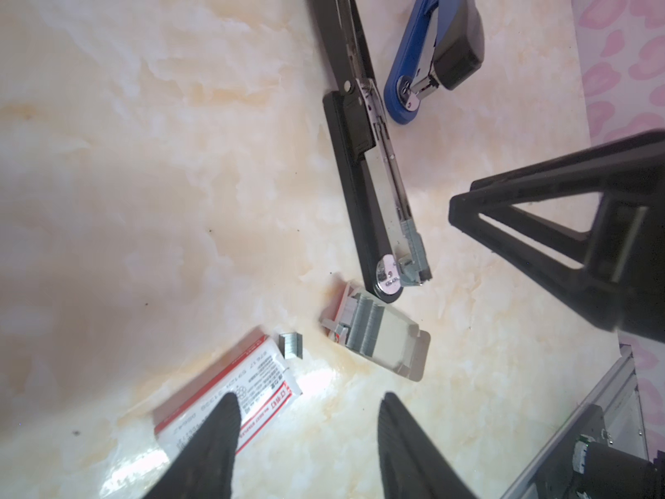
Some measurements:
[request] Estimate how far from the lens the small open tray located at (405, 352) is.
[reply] 9.3 inches
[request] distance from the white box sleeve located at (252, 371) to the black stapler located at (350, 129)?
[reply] 6.3 inches
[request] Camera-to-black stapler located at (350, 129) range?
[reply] 7.8 inches
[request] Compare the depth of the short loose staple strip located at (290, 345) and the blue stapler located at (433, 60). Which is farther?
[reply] the blue stapler
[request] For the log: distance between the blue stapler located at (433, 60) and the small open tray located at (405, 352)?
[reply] 8.3 inches
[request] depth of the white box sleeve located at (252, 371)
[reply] 5.9 inches
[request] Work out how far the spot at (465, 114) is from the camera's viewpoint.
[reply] 12.4 inches
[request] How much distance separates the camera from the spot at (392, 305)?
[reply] 9.0 inches
